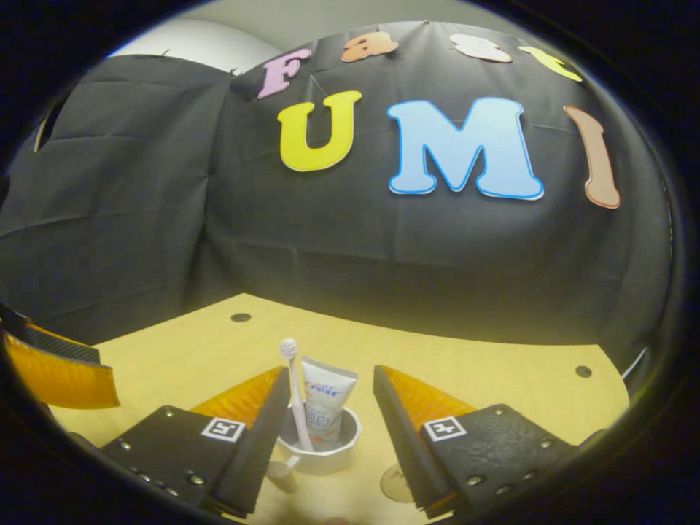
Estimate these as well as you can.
Camera distance of the spot at pixel [347, 282]? Use a full sentence.
From the look of it, the spot at pixel [347, 282] is 60.8cm from the camera.

Which of the spot at pixel [319, 145] and the spot at pixel [410, 335] is the camera farther from? Use a full sentence.
Between the spot at pixel [319, 145] and the spot at pixel [410, 335], the greater distance from the camera belongs to the spot at pixel [319, 145].

Give me the depth of the spot at pixel [205, 189]. Use a full sentence.
In this image, the depth of the spot at pixel [205, 189] is roughly 79.4cm.

